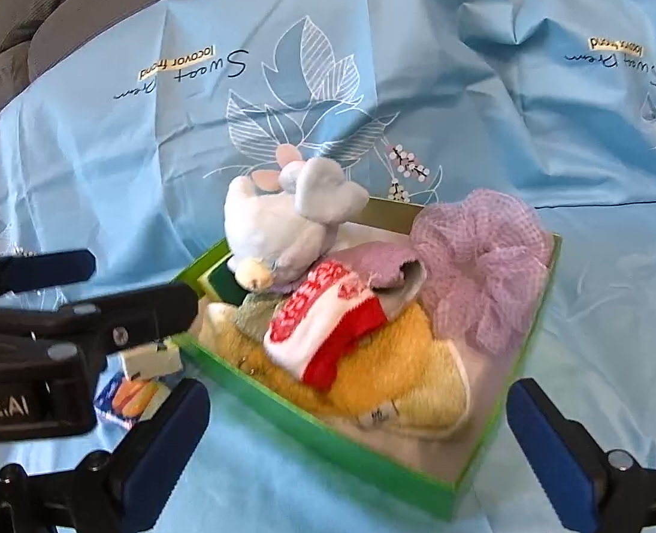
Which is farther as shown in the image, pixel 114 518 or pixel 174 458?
pixel 174 458

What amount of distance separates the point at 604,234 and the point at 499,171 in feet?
0.489

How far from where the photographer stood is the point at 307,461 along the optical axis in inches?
8.42

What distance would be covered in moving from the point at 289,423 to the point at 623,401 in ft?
0.772

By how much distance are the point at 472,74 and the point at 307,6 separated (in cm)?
19.2

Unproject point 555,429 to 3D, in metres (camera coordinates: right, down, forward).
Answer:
(0.056, 0.041, 0.072)

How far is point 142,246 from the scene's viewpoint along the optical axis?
0.406 metres

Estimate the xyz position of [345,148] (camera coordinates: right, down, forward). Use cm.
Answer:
(1.6, -11.8, 35.8)

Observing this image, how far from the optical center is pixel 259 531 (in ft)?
0.588

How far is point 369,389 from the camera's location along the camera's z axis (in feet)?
0.689

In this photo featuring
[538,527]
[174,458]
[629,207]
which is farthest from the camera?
[629,207]

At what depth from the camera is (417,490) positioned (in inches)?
5.72

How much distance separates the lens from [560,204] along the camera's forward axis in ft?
1.266

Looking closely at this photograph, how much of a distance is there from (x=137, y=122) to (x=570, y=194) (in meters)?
0.523

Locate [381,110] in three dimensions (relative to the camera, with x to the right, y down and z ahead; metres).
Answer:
(0.050, -0.151, 0.332)

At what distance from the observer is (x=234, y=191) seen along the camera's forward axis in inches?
9.89

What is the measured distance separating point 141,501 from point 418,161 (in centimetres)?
38.6

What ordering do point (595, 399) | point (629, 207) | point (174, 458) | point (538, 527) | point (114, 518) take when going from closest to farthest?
point (114, 518) < point (174, 458) < point (538, 527) < point (595, 399) < point (629, 207)

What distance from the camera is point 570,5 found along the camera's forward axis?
0.290m

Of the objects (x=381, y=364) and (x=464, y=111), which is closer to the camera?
(x=381, y=364)

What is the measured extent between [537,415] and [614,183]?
0.445m

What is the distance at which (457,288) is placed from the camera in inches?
9.27
